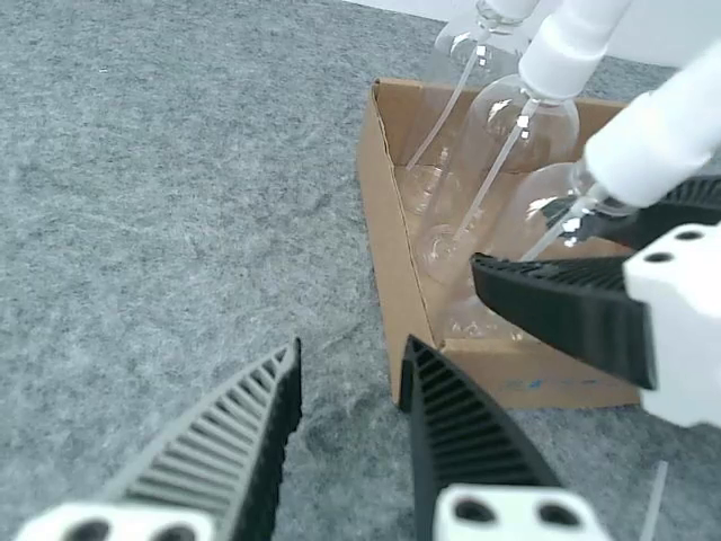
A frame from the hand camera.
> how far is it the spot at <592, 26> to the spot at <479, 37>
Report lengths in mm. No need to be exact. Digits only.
59
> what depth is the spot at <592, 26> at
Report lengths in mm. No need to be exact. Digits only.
151
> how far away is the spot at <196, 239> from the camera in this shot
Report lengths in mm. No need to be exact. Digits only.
237
